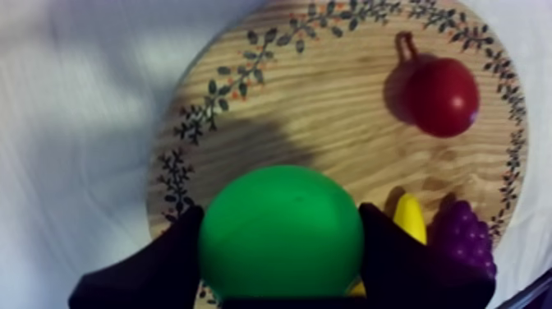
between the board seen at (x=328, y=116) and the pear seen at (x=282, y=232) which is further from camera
The board is further.
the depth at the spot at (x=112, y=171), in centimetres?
Approximately 19.7 centimetres.
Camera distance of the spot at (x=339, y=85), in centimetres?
The depth is 19.7 centimetres.
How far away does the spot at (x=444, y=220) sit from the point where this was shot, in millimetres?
233 millimetres from the camera.
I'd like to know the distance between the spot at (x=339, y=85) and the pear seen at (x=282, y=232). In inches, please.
Just about 4.8 inches.
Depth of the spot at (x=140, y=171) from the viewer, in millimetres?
The camera is 200 millimetres from the spot at (x=140, y=171).
